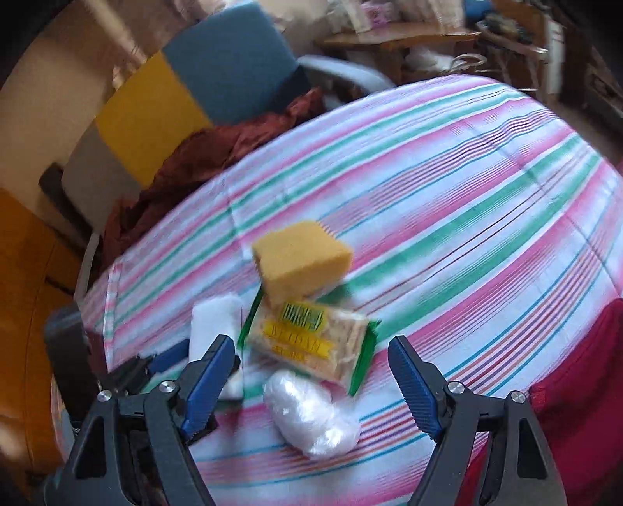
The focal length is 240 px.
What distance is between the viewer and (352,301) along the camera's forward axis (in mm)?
192

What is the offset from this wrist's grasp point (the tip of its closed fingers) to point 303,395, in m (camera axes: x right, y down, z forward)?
(-0.005, 0.041, 0.010)

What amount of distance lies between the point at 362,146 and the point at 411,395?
280mm

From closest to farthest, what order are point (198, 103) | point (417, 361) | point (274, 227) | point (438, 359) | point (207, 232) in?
point (417, 361), point (438, 359), point (274, 227), point (207, 232), point (198, 103)

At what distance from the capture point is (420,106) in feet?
0.88

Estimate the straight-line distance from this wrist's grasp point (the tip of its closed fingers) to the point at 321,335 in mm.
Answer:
40

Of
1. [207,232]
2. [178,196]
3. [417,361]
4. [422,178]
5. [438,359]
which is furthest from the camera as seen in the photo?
[178,196]

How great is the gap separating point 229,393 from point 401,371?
14.6cm

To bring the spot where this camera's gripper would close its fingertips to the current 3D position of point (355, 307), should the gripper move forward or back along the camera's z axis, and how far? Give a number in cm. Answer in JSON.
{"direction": "forward", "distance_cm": 5.9}

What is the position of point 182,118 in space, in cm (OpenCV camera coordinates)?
(-45.0, -54.5, 62.4)

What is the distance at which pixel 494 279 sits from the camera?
15.1 centimetres

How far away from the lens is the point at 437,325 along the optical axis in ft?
0.52

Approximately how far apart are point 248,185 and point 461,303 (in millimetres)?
298

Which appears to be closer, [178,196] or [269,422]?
[269,422]

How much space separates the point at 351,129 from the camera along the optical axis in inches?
11.51

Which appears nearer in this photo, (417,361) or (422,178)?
(417,361)

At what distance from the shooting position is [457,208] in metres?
0.19

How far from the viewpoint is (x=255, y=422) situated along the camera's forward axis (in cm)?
17.3

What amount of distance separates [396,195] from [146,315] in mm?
360

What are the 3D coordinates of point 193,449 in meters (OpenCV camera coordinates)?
(-0.121, 0.183, 0.176)

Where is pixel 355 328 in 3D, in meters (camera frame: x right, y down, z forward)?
(0.031, 0.038, 0.162)

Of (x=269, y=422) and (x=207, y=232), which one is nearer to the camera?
(x=269, y=422)

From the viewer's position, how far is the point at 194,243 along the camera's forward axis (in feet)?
1.01

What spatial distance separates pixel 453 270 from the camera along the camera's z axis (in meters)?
0.17

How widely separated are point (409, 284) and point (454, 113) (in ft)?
0.91

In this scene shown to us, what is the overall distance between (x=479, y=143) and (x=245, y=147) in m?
0.39

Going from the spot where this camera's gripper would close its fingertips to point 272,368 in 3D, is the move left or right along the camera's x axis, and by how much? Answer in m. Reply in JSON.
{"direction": "left", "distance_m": 0.033}
